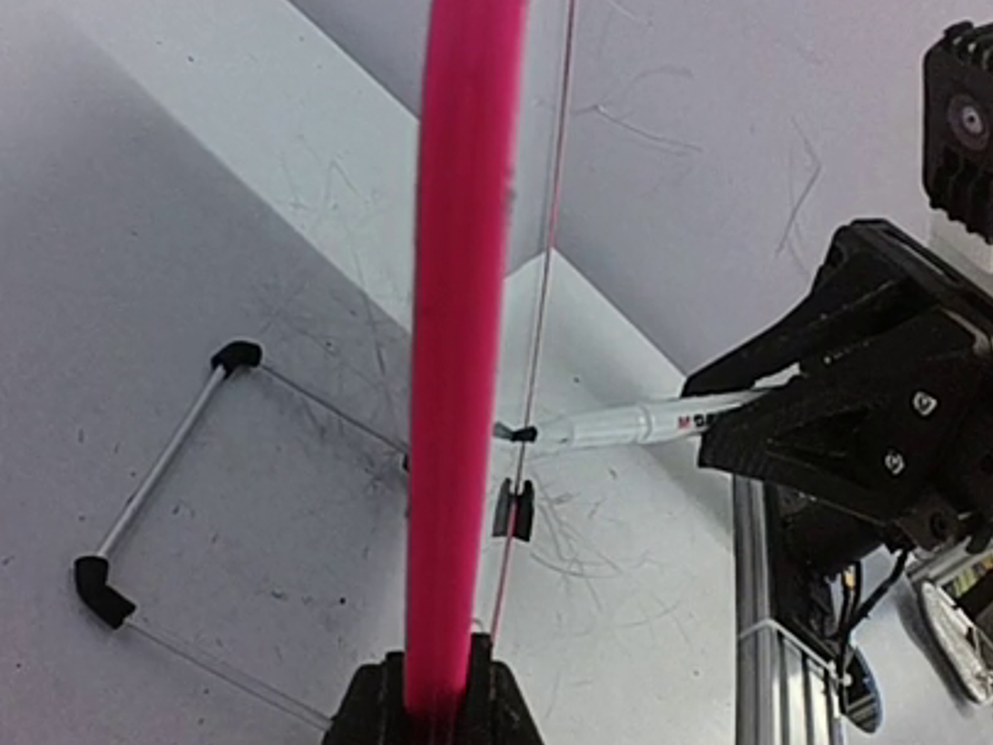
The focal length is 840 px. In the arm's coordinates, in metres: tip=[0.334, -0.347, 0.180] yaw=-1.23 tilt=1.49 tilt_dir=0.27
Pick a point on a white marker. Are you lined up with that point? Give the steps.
White marker: pixel (653, 422)
Spot straight below the gripper: below the image
Error right in the image ≈ 0.068 m
Error up in the image ≈ 0.095 m
Image right, in the arm's axes = (cos(yaw), sin(yaw)) = (cos(-1.23), sin(-1.23)) = (0.334, -0.942)
Image up, in the arm's axes = (-sin(yaw), cos(yaw)) = (0.942, 0.334)
Move = error right * image right + error up * image up = 0.068 * (0.334, -0.942) + 0.095 * (0.942, 0.334) = (0.112, -0.032) m
Goal = tip + move = (0.334, -0.347) + (0.112, -0.032) = (0.446, -0.379) m
Length of the move = sqrt(0.112^2 + (-0.032)^2) = 0.116 m
Lined up (within 0.02 m)? 0.116 >= 0.02, so no
